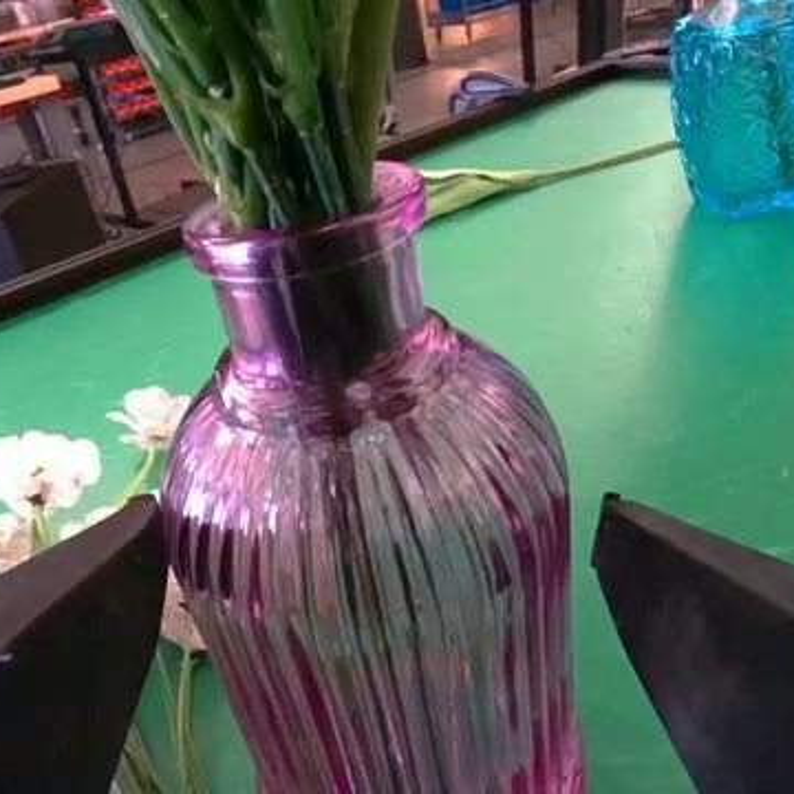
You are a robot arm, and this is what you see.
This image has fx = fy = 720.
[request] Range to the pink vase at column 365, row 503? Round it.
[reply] 9 cm.
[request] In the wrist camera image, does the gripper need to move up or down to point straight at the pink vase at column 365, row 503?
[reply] Up.
